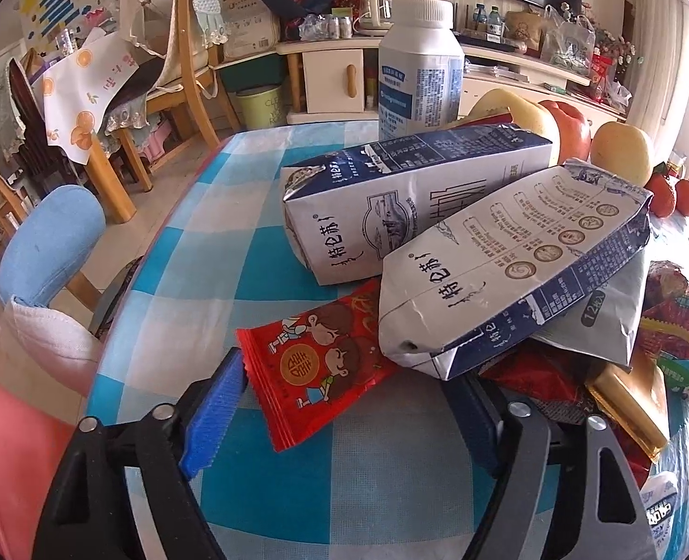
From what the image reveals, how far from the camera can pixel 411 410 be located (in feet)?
0.360

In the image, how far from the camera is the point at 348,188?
107mm

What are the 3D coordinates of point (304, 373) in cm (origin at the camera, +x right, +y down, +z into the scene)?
(-1.5, 3.4, 10.2)

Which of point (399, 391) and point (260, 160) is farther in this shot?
point (260, 160)

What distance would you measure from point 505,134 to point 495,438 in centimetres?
12.6

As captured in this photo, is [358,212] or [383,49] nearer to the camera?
[358,212]

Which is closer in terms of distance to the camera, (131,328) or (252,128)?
(131,328)

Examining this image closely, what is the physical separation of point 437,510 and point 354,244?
11.8cm

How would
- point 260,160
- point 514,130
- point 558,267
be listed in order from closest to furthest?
point 558,267, point 514,130, point 260,160

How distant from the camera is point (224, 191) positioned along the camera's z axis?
0.213 m

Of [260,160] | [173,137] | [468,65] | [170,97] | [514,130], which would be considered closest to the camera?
[514,130]

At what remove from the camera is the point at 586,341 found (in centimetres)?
7.8

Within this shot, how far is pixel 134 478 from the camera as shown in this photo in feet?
0.287

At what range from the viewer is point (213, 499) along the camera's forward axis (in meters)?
0.087

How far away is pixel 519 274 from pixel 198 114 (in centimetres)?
119.5

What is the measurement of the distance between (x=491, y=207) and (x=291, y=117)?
1.260 metres

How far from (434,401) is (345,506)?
5.6 centimetres

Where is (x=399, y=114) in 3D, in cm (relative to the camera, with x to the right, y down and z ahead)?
(3.7, -11.1, 17.2)

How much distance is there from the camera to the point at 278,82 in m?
1.045

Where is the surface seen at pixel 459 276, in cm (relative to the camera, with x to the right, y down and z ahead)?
(3.9, -0.1, 9.5)

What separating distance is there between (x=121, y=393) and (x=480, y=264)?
178 mm

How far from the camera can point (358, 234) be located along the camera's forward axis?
12.5 centimetres

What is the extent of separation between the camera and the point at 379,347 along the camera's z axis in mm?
104
